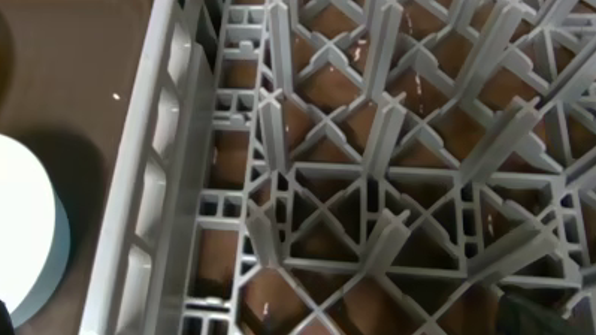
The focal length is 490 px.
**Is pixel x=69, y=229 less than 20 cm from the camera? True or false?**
false

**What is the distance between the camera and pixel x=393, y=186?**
roughly 28.2 cm

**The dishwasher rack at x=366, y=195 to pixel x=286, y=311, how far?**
roughly 7.7 cm

